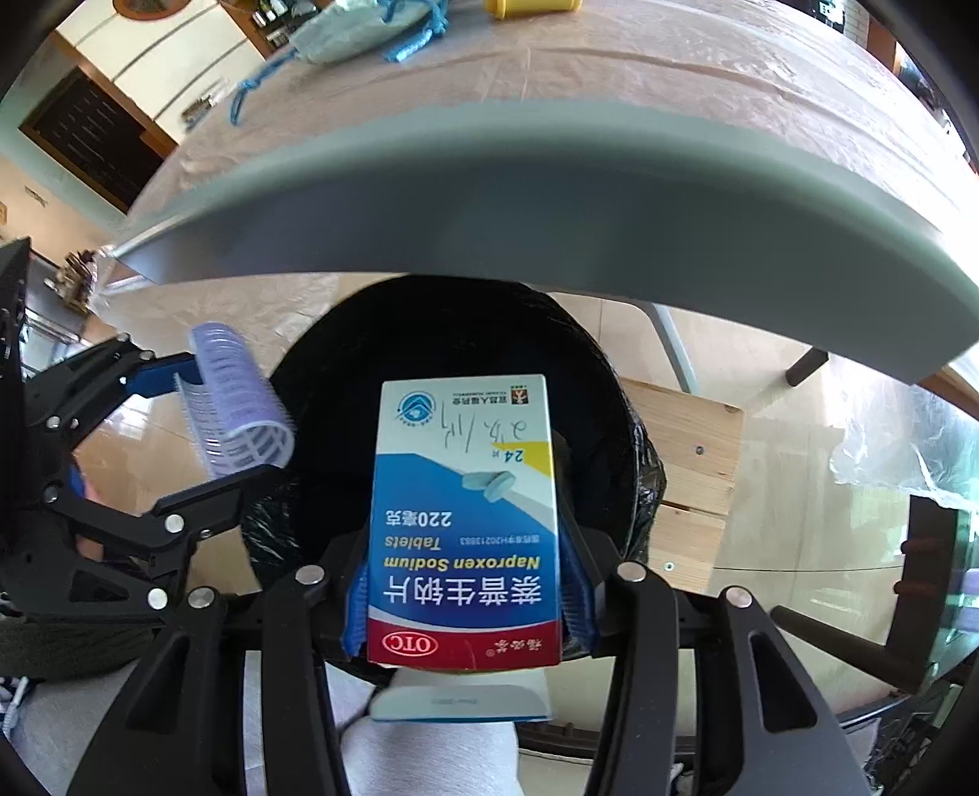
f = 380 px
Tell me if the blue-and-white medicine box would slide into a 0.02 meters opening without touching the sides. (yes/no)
No
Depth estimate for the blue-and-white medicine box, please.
Roughly 0.085 meters
